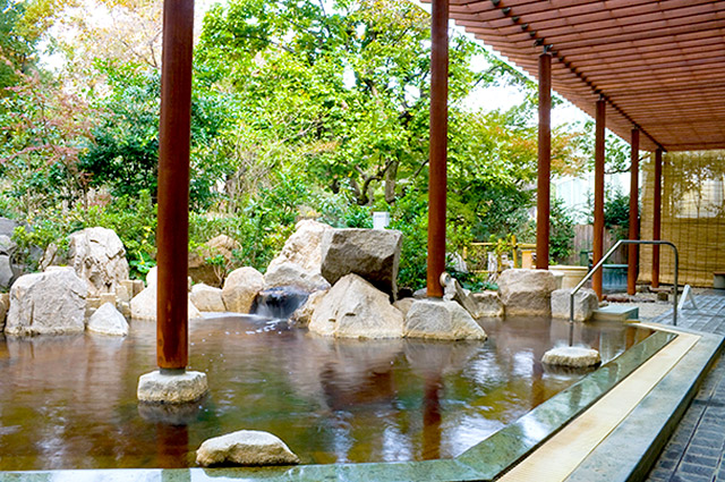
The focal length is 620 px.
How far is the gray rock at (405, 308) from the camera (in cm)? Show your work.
Opposite edges: (401, 314), (416, 300)
True size: about 25.9 cm
Apparent size = sqrt((416 - 401)^2 + (314 - 300)^2) = 21 px
Distance from the camera = focal length * true size / apparent size = 620 * 25.9 / 21 = 764.7 cm
